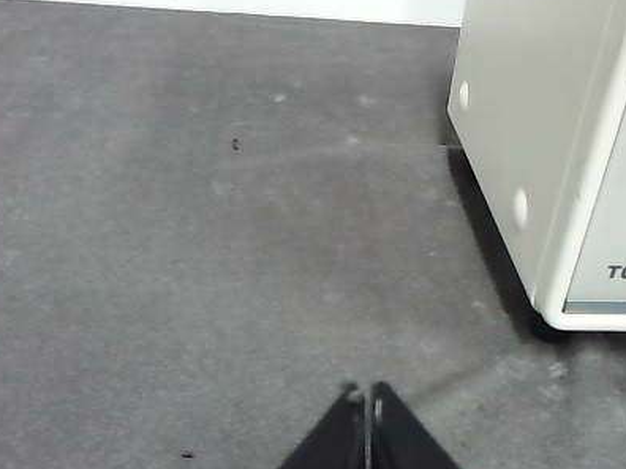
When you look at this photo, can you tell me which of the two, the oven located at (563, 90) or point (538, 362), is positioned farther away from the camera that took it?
point (538, 362)
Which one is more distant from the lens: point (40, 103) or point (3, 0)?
point (3, 0)
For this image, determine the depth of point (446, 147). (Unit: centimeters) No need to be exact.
47
